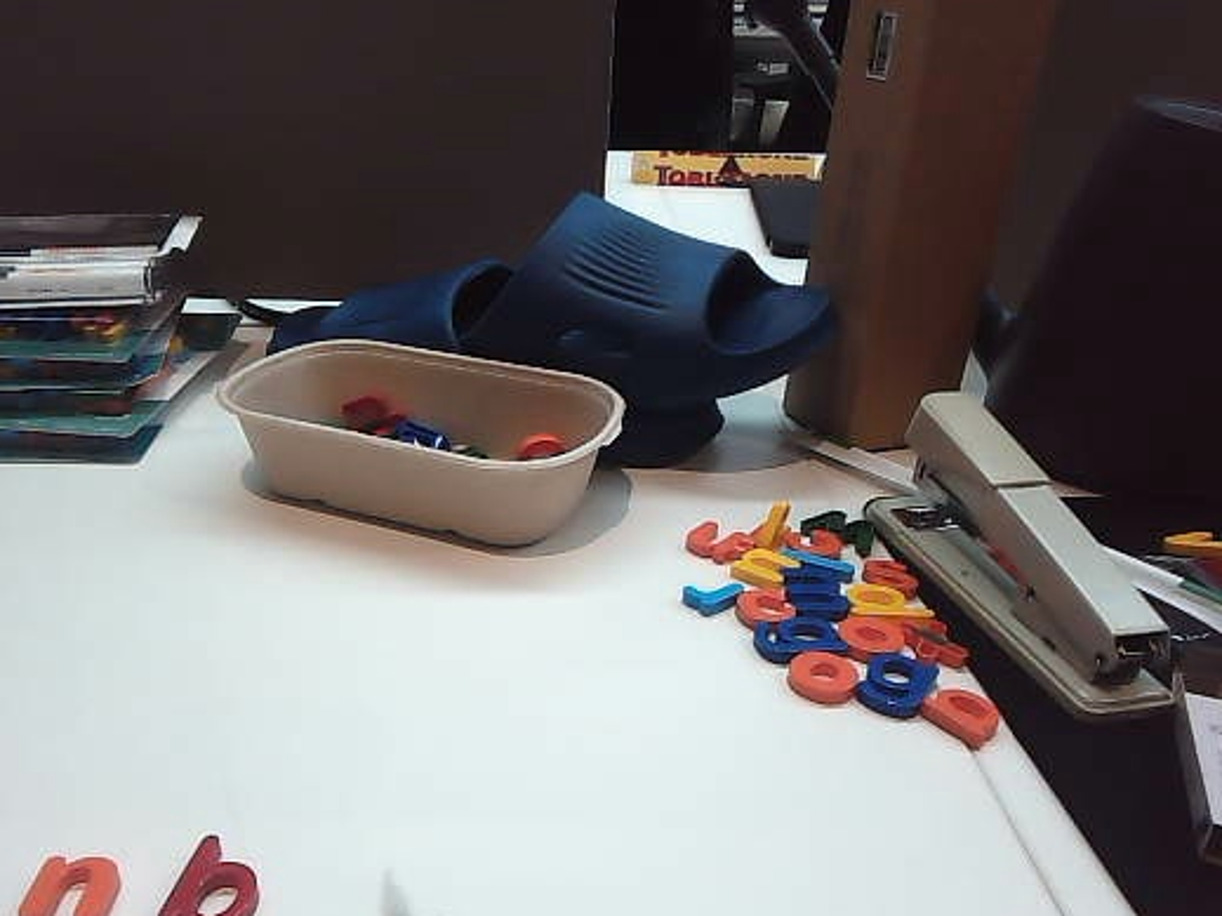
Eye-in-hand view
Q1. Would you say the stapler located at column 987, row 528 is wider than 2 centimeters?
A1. Yes

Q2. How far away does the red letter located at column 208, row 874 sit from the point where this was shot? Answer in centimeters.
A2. Around 30.0 centimeters

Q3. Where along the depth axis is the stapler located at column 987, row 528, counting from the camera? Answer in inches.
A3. Around 16.6 inches

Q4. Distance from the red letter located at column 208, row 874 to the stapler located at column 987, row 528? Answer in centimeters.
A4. Around 31.3 centimeters

